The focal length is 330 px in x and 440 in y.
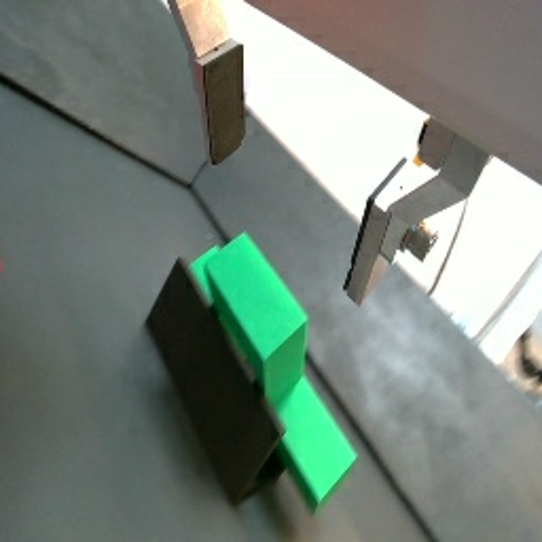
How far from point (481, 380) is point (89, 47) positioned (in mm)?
593

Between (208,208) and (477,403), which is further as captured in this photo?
(208,208)

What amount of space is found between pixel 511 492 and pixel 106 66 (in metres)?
0.62

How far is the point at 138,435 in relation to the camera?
0.18m

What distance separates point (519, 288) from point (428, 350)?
175 millimetres

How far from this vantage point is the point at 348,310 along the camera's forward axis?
1.515ft

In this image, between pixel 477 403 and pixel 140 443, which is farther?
pixel 477 403

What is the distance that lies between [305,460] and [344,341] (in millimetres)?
253

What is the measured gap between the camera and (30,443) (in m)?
0.14

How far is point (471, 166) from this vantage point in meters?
0.08

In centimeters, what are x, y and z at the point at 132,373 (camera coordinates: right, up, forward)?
(-8.4, -4.8, 20.9)

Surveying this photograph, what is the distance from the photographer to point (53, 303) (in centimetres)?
20.1

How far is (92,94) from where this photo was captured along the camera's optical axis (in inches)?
16.71

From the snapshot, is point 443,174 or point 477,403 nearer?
point 443,174

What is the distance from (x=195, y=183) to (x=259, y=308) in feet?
1.43

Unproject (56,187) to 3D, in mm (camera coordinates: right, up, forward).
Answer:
(-184, 57, 290)

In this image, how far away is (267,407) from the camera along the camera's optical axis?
0.617ft

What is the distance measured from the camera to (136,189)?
41.7 cm

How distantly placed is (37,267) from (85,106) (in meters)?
0.27

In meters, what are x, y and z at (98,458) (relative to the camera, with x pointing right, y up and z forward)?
(-0.080, -0.067, 0.158)

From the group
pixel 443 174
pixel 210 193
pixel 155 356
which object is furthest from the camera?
pixel 210 193

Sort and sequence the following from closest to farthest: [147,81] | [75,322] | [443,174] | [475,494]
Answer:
[443,174] → [75,322] → [475,494] → [147,81]

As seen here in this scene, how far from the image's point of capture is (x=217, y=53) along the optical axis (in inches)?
5.38
